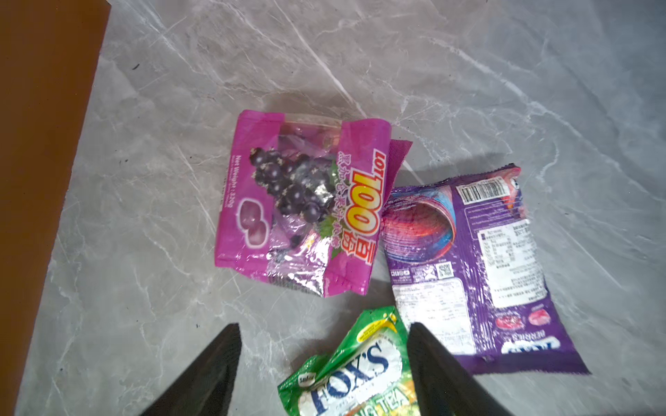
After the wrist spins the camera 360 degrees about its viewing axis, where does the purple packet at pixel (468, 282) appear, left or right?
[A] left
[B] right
[B]
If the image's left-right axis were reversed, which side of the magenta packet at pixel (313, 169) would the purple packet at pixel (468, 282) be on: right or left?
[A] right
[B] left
[B]
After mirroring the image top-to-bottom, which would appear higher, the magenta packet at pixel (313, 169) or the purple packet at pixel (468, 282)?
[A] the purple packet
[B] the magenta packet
[A]
